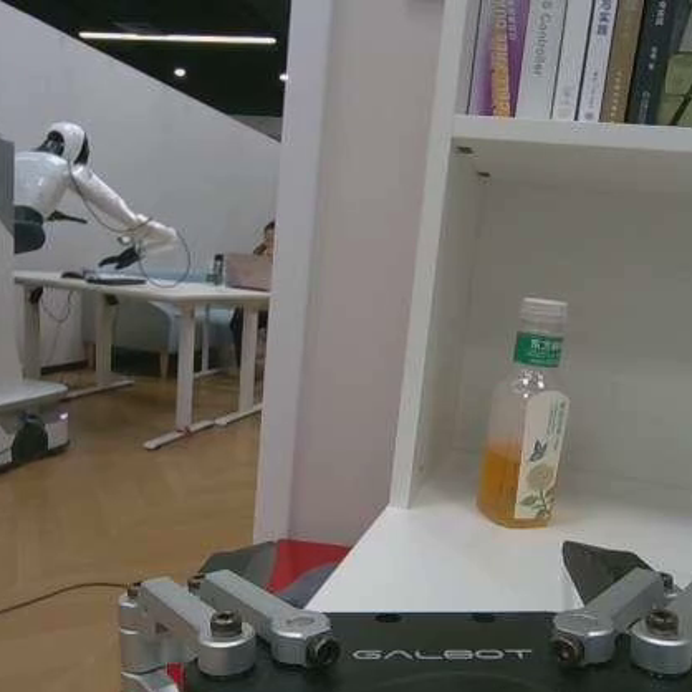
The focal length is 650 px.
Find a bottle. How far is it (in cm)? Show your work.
Pixel: (530, 406)
Edges: (511, 527), (547, 300)
Apparent size = sqrt((547 - 511)^2 + (527 - 300)^2) = 230 px
Actual size ≈ 20.2 cm
Distance = focal length * actual size / apparent size = 650 * 20.2 / 230 = 57.1 cm
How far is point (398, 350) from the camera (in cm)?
84.2
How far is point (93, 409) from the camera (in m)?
3.66
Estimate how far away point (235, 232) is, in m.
6.21
